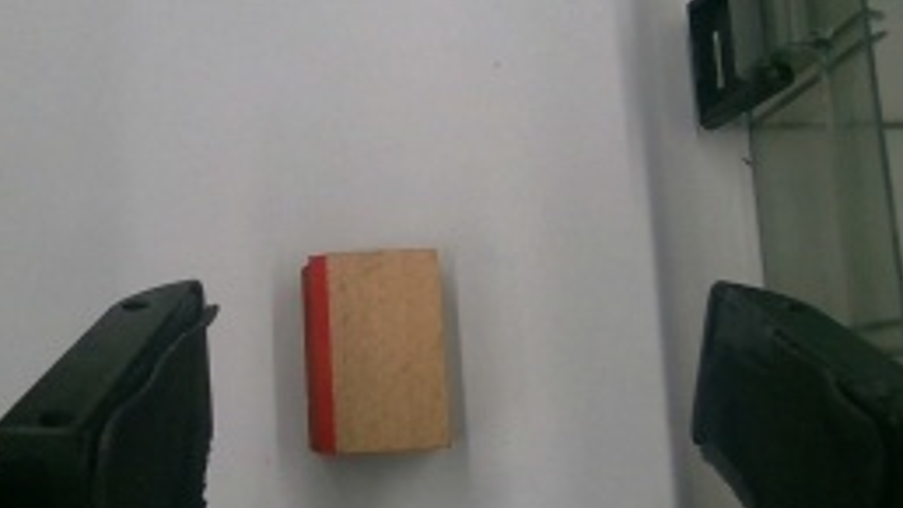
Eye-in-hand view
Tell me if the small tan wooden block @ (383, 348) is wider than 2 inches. No
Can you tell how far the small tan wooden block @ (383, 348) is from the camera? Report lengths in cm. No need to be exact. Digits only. 13
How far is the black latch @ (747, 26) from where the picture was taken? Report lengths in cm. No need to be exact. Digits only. 14
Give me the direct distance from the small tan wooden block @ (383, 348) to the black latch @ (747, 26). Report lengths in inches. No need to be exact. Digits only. 3
